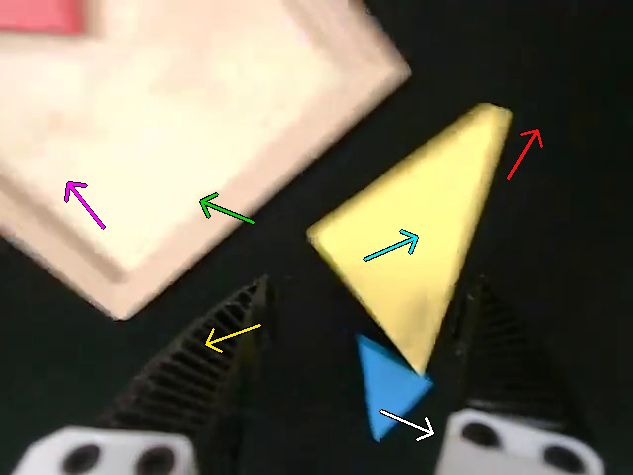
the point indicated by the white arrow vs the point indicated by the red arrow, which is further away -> the point indicated by the white arrow
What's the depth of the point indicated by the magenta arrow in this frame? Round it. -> 0.14 m
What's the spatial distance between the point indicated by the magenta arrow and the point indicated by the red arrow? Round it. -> 0.15 m
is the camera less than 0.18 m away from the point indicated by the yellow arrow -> yes
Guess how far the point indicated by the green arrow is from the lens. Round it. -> 0.15 m
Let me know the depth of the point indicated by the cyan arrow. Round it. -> 0.15 m
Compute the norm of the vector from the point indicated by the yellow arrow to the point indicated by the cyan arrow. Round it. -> 0.08 m
